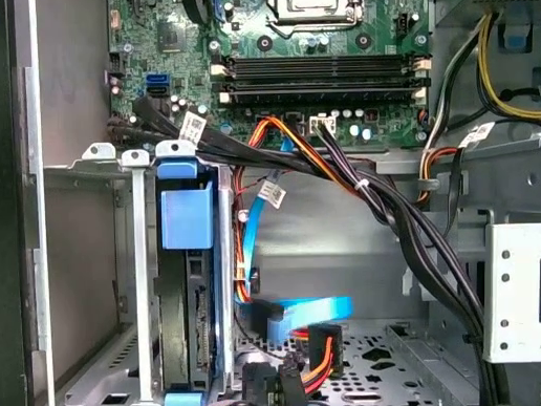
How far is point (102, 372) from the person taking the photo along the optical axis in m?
0.223

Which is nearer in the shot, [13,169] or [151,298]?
[13,169]

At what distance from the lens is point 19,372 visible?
0.542 feet

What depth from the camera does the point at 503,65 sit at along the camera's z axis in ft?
1.102

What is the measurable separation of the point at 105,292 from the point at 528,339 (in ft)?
0.859

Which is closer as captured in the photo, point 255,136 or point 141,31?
point 255,136

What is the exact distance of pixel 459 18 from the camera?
319mm

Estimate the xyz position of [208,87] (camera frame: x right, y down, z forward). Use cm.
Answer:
(-4.8, -8.9, 32.0)

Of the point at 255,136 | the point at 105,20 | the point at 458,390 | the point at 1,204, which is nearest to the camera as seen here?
the point at 1,204

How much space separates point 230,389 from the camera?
20.1cm

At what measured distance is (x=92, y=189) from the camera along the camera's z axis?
28.6 centimetres

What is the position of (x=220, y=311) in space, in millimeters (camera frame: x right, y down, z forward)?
(-24, 52, 196)

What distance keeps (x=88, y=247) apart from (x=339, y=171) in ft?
0.576

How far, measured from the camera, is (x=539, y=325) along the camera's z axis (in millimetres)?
183

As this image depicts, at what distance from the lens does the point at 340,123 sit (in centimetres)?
32.0

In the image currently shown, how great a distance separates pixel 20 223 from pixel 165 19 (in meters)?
0.215

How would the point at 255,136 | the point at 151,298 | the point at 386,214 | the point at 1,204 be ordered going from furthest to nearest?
the point at 255,136 → the point at 386,214 → the point at 151,298 → the point at 1,204

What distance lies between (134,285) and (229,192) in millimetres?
183

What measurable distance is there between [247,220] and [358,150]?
10.6cm

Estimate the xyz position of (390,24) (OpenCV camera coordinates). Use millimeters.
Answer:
(91, -135, 323)

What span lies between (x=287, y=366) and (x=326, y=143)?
6.44 inches

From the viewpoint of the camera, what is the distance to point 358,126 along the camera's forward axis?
322 millimetres

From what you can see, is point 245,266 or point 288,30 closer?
point 245,266
